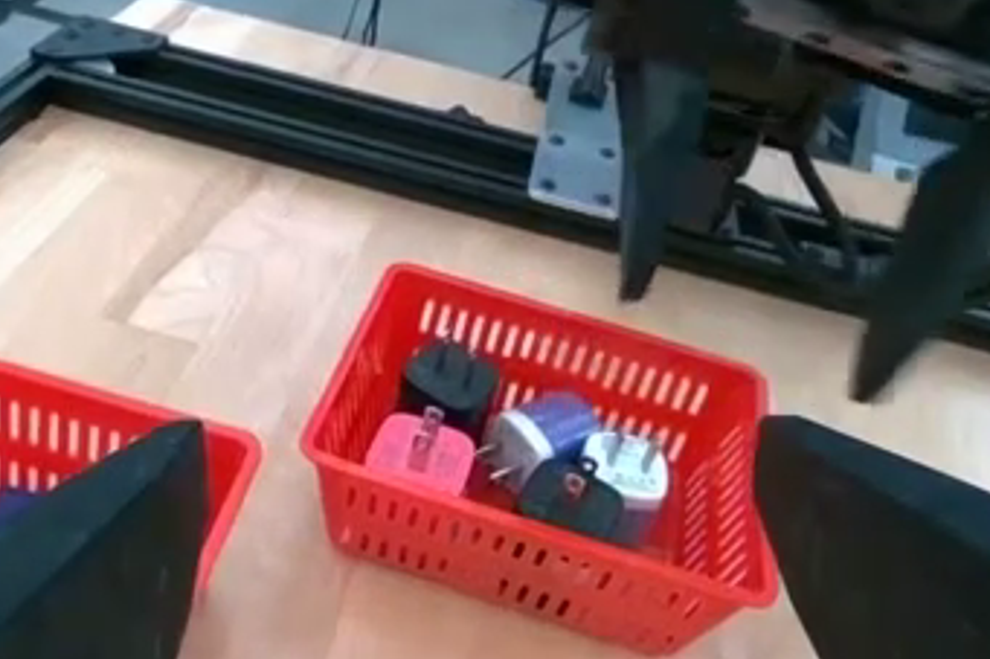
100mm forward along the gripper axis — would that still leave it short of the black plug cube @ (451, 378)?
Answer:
Yes
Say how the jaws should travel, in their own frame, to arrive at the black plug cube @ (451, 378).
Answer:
12mm right; 103mm down; 234mm forward
